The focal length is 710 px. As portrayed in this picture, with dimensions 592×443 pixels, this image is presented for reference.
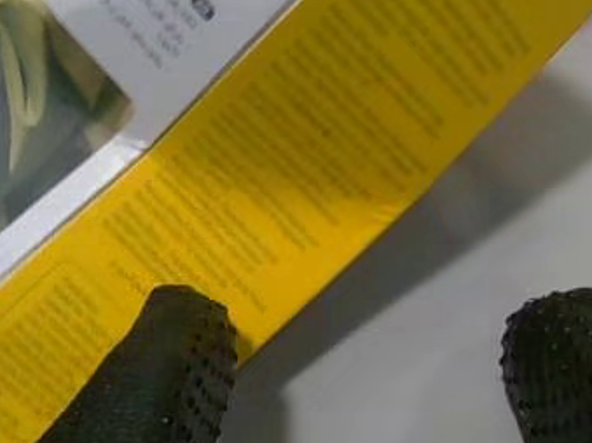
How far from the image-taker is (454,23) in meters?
0.098

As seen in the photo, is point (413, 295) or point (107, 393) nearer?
point (107, 393)

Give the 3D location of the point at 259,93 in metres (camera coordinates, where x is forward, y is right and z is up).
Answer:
(0.099, -0.005, 0.018)

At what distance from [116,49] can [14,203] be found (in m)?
0.027

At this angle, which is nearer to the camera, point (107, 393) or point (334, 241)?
point (107, 393)

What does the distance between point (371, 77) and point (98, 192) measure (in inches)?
1.65

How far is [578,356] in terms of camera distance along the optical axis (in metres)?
0.082

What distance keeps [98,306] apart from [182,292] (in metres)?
0.013

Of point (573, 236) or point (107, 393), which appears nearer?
point (107, 393)

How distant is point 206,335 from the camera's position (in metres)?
0.095

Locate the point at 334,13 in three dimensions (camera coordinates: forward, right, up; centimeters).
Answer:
(9.6, 0.5, 2.8)

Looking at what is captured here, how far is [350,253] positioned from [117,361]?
4.0 centimetres

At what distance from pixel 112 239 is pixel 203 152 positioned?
1.8cm

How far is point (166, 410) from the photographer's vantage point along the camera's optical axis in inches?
2.80

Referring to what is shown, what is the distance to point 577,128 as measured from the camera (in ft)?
0.437

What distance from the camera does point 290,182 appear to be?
104 millimetres

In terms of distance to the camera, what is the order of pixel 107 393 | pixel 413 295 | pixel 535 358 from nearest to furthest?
pixel 107 393 → pixel 535 358 → pixel 413 295

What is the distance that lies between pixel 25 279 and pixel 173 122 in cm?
3.1

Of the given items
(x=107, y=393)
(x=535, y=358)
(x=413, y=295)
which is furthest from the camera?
(x=413, y=295)

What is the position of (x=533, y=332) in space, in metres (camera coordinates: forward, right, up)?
(0.096, 0.033, -0.015)

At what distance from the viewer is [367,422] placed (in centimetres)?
10.8

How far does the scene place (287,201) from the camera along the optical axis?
10.5 cm

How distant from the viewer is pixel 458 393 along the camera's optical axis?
105mm
